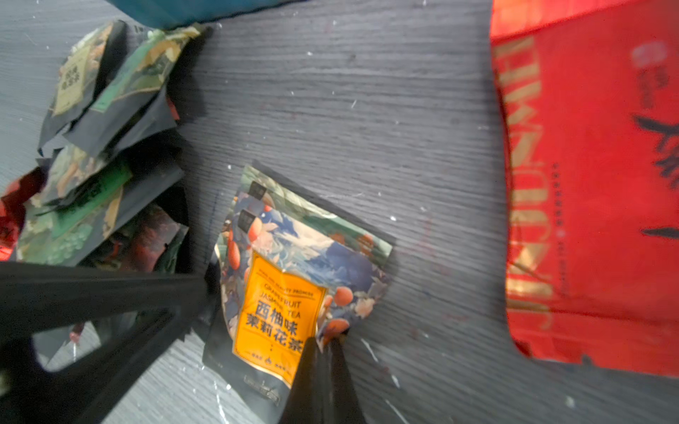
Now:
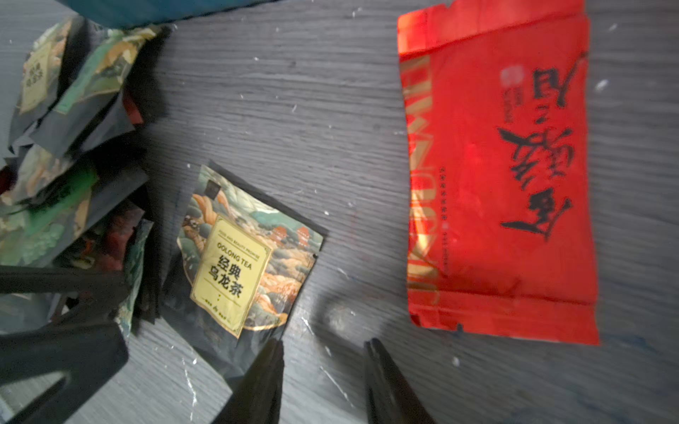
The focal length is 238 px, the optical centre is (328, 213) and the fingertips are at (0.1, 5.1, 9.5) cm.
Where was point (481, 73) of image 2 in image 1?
[605, 53]
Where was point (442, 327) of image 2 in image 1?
[560, 358]
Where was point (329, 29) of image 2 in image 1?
[395, 19]
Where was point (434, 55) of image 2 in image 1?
[541, 35]
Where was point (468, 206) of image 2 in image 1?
[593, 209]
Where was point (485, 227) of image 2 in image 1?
[618, 234]
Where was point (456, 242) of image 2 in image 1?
[577, 253]
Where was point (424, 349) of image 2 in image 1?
[525, 385]
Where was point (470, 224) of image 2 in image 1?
[596, 231]
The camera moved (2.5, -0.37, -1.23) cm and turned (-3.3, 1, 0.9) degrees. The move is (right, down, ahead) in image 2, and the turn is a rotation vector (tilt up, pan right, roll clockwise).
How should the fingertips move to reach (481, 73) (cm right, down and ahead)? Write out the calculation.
Match in image 1: (605, 53)
Lens distortion: small
Without the rotation = (605, 53) rotated by (3.3, -1, -0.9) degrees = (604, 31)
Parallax in x = 604 - 481 = 123 px
Pixels from centre = 604 - 328 = 276 px
Depth = (focal length * move right - pixels from centre * move ahead) / parallax = (238 * 2.5 - 276 * (-1.23)) / 123 = (595 - (-339.48)) / 123 = 934.48 / 123 = 7.6 cm
Right of the camera: about 4.9 cm
Down from the camera: about -4.2 cm
Offset = (right, down, depth) - fingertips = (4.9, -4.2, 7.6) - (0.1, 5.1, 9.5) = (4.8, -9.3, -1.9) cm
Is that point where the fingertips would close? no
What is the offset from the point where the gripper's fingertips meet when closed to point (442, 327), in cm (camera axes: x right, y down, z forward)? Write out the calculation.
Match in image 1: (560, 358)
Lens distortion: small
Without the rotation = (560, 358) rotated by (3.3, -1, -0.9) degrees = (547, 334)
Parallax in x = 547 - 442 = 105 px
Pixels from centre = 547 - 328 = 219 px
Depth = (focal length * move right - pixels from centre * move ahead) / parallax = (238 * 2.5 - 219 * (-1.23)) / 105 = (595 - (-269.37)) / 105 = 864.37 / 105 = 8.2 cm
Right of the camera: about 4.0 cm
Down from the camera: about 3.7 cm
Offset = (right, down, depth) - fingertips = (4.0, 3.7, 8.2) - (0.1, 5.1, 9.5) = (3.9, -1.4, -1.3) cm
Is that point where the fingertips would close? no
